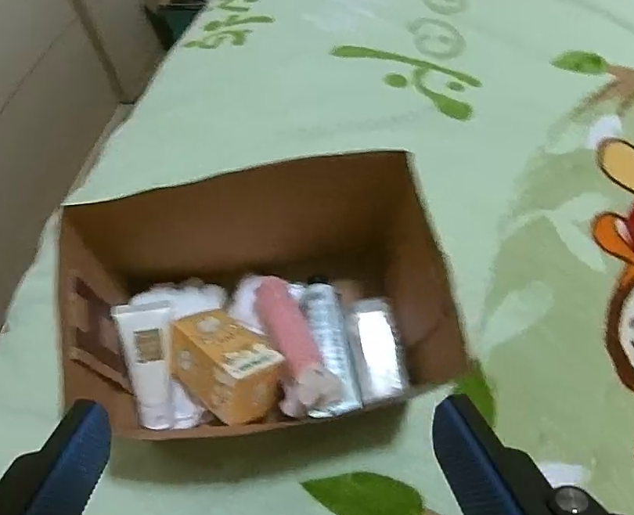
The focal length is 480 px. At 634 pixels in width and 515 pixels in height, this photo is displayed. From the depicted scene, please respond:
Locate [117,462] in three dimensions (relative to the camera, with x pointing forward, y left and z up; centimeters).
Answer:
(35.7, 16.6, -17.4)

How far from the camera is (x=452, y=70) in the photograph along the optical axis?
0.568m

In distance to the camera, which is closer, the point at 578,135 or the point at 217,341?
the point at 217,341

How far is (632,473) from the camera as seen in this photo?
12.99 inches

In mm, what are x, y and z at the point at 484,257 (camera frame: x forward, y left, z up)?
(439, -159, 0)

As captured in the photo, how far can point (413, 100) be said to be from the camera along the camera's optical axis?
53.8 cm

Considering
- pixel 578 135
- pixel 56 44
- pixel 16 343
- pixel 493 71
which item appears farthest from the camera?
pixel 56 44

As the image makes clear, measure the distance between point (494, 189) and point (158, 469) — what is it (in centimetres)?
41.7

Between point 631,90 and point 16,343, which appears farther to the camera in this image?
point 631,90

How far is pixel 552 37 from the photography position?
0.605 meters

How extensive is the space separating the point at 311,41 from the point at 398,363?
1.465 ft

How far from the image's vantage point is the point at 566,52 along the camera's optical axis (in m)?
0.587

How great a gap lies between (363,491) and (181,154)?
1.275 feet

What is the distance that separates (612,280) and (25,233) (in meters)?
1.224

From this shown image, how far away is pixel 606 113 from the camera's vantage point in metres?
0.529

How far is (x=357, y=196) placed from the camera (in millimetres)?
333

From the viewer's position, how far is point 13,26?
856 mm

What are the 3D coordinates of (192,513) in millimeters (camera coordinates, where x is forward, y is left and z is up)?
(338, 96, -206)

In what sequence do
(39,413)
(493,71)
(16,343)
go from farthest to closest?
1. (493,71)
2. (16,343)
3. (39,413)

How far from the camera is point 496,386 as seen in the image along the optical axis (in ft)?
1.262

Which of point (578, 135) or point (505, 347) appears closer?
point (505, 347)

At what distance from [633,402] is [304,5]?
65.4 centimetres

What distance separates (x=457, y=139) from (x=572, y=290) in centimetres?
20.5
